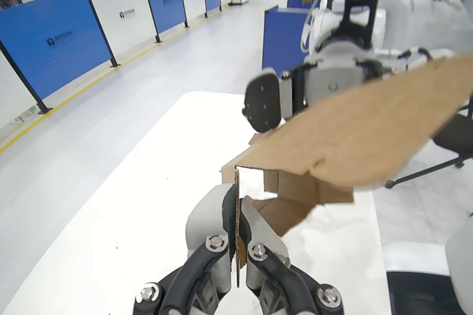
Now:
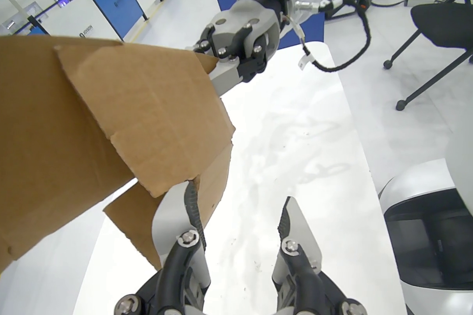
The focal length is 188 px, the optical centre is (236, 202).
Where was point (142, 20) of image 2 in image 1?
[182, 26]
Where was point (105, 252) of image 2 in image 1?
[76, 238]
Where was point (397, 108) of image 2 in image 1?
[386, 185]
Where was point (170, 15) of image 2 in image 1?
[210, 33]
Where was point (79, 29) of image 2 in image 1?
[121, 8]
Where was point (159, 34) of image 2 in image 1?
[194, 44]
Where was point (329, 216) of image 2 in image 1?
[337, 274]
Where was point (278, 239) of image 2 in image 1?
hidden
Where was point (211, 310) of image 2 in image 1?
out of view
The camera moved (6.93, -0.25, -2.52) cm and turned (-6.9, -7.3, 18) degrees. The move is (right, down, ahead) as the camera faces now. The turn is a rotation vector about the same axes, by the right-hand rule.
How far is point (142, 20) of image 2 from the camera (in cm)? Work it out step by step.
In image 1: (182, 26)
Lens distortion: too large to triangulate
Depth by eye ≈ 380.1 cm
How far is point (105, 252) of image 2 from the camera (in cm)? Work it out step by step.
In image 1: (76, 238)
Lens distortion: too large to triangulate
Depth by eye ≈ 41.9 cm
